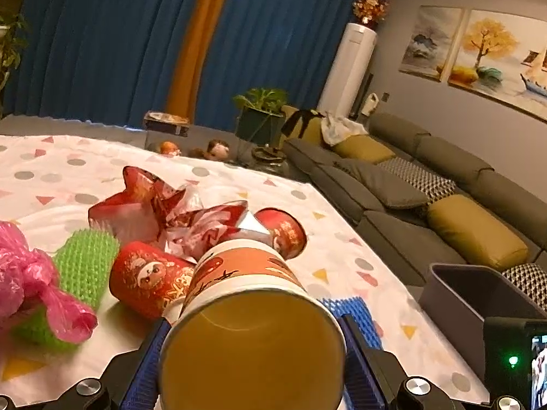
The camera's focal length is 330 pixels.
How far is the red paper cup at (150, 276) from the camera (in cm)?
25.4
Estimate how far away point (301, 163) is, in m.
2.41
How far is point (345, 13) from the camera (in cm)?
289.3
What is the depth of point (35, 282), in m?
0.18
